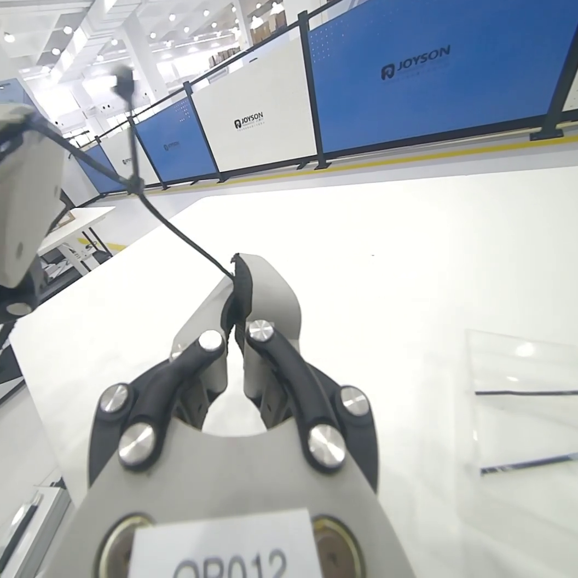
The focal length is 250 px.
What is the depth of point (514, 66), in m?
1.047
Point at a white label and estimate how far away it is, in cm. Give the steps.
Pixel: (259, 544)
Edge pixels: (133, 543), (314, 543)
Span in pixels = 314 - 133 = 181 px
True span ~ 3.2 cm
Depth = focal length * true span / span in pixels = 250 * 3.2 / 181 = 4.4 cm
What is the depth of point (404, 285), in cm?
25.7
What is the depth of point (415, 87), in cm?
130.2
